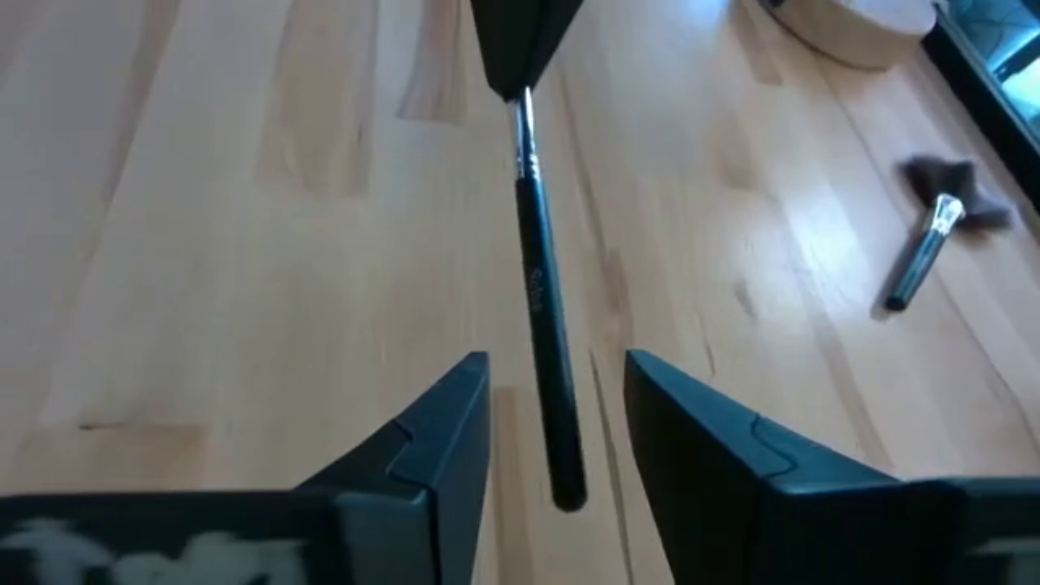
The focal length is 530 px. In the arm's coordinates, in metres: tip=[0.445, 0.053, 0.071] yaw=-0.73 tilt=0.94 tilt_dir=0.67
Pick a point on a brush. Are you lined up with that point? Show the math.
Brush: pixel (522, 25)
Going straight down, the gripper lands at: (493, 469)
Error right in the picture ≈ -0.012 m (measured parallel to the ground, though from here the point appears right of the landing spot)
Error up in the picture ≈ 0.103 m
Picture right, in the arm's axes = (cos(yaw), sin(yaw)) = (cos(-0.73), sin(-0.73)) = (0.745, -0.667)
Picture up, in the arm's axes = (-sin(yaw), cos(yaw)) = (0.667, 0.745)
Move = error right × picture right + error up × picture up = -0.012 × (0.745, -0.667) + 0.103 × (0.667, 0.745) = (0.060, 0.085) m
New position = tip + move = (0.445, 0.053) + (0.060, 0.085) = (0.505, 0.138) m
Length of the move = √(0.060² + 0.085²) = 0.104 m
Lined up (within 0.02 m)? 0.104 ≥ 0.02, so no
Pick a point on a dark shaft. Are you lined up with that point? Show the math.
Dark shaft: pixel (537, 225)
Going straight down, the gripper lands at: (493, 469)
Error right in the picture ≈ -0.005 m (measured parallel to the ground, though from here the point appears right of the landing spot)
Error up in the picture ≈ 0.044 m
Picture right, in the arm's axes = (cos(yaw), sin(yaw)) = (cos(-0.73), sin(-0.73)) = (0.745, -0.667)
Picture up, in the arm's axes = (-sin(yaw), cos(yaw)) = (0.667, 0.745)
Move = error right × picture right + error up × picture up = -0.005 × (0.745, -0.667) + 0.044 × (0.667, 0.745) = (0.026, 0.036) m
New position = tip + move = (0.445, 0.053) + (0.026, 0.036) = (0.471, 0.089) m
Length of the move = √(0.026² + 0.036²) = 0.044 m
Lined up (within 0.02 m)? 0.044 ≥ 0.02, so no
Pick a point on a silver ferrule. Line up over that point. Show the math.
Silver ferrule: pixel (522, 106)
Going straight down, the gripper lands at: (493, 469)
Error right in the picture ≈ -0.006 m (measured parallel to the ground, though from here the point appears right of the landing spot)
Error up in the picture ≈ 0.098 m
Picture right, in the arm's axes = (cos(yaw), sin(yaw)) = (cos(-0.73), sin(-0.73)) = (0.745, -0.667)
Picture up, in the arm's axes = (-sin(yaw), cos(yaw)) = (0.667, 0.745)
Move = error right × picture right + error up × picture up = -0.006 × (0.745, -0.667) + 0.098 × (0.667, 0.745) = (0.061, 0.077) m
New position = tip + move = (0.445, 0.053) + (0.061, 0.077) = (0.506, 0.130) m
Length of the move = √(0.061² + 0.077²) = 0.098 m
Lined up before moving (within 0.02 m)? 0.098 ≥ 0.02, so no
